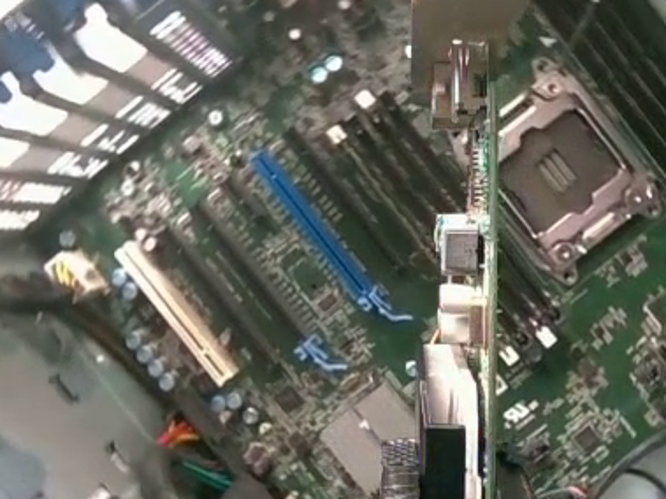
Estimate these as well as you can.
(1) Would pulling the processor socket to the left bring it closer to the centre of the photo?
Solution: yes
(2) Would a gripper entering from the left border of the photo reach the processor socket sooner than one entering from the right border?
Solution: no
